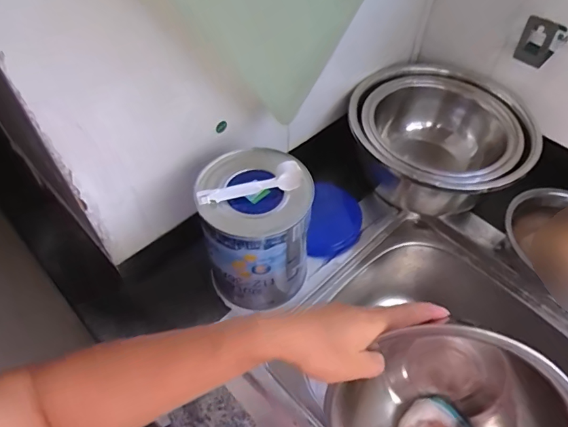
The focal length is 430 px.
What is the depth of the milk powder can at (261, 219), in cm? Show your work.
Edge pixels: (253, 148), (253, 310)
Actual size ~ 18.6 cm
Size in pixels = 310 - 148 = 162 px
Distance from the camera = focal length * actual size / size in pixels = 430 * 18.6 / 162 = 49.4 cm
